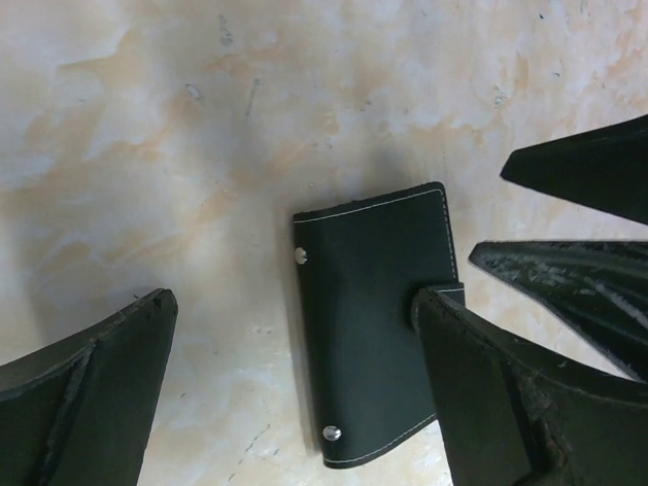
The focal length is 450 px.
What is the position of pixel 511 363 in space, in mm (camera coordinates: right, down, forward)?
(36, 24, 89)

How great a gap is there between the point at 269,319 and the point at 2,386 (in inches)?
4.32

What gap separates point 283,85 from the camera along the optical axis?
0.170 metres

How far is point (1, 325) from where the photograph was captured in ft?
0.402

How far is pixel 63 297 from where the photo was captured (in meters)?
0.131

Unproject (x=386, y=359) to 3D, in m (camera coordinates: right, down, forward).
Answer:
(0.025, 0.048, 0.185)

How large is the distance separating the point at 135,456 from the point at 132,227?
6.9cm

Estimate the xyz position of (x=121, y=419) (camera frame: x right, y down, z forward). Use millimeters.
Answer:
(-49, 42, 103)

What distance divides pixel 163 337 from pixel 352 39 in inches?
5.51

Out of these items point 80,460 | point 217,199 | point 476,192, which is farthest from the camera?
point 476,192

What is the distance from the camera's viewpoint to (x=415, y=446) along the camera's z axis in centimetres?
22.4

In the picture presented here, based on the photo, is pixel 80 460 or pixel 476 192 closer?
pixel 80 460

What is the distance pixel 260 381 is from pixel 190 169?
0.278ft

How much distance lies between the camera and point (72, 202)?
131 millimetres

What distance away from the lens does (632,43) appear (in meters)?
0.320

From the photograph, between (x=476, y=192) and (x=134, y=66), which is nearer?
(x=134, y=66)

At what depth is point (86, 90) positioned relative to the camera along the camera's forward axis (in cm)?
13.2

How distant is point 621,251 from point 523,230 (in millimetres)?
140

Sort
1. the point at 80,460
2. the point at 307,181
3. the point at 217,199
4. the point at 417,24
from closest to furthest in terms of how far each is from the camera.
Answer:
the point at 80,460, the point at 217,199, the point at 307,181, the point at 417,24

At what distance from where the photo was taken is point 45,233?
12.8 cm

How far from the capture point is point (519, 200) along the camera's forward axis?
25.8 centimetres

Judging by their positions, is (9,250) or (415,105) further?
(415,105)

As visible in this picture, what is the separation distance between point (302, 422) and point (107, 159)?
0.127 meters
